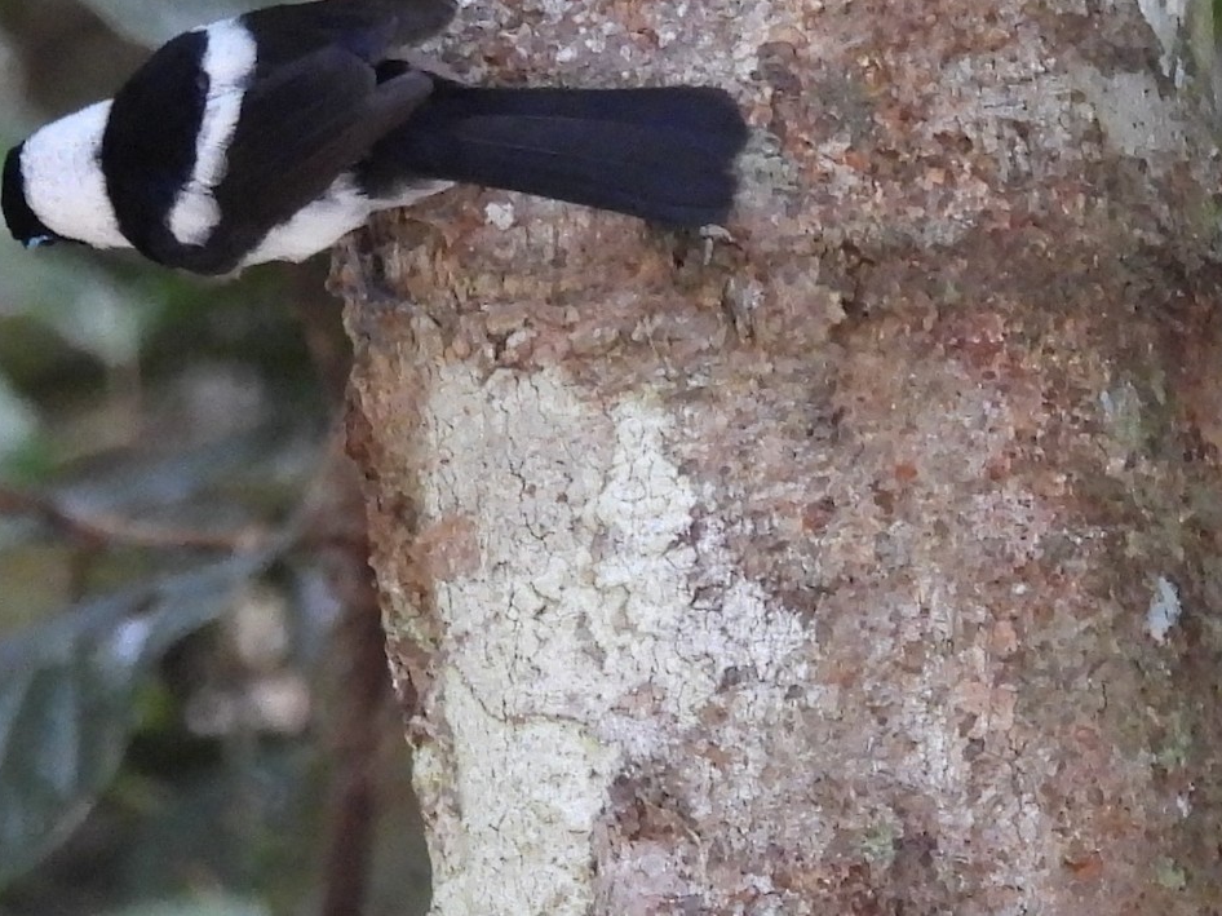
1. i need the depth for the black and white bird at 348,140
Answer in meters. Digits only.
0.586
